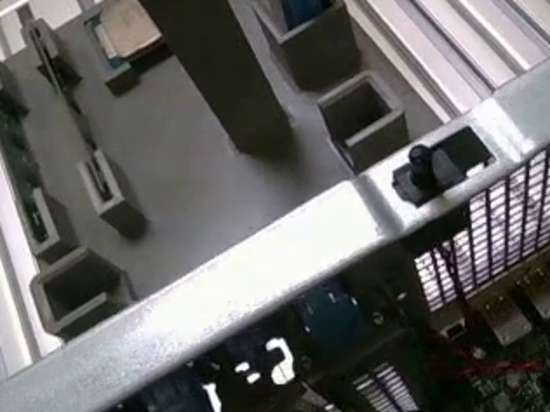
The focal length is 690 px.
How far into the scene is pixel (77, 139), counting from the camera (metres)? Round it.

0.38

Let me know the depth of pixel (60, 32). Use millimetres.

430

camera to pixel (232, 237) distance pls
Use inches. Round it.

13

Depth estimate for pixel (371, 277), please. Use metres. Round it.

0.17

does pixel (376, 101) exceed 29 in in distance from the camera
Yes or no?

No

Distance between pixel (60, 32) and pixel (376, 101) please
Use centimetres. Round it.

23

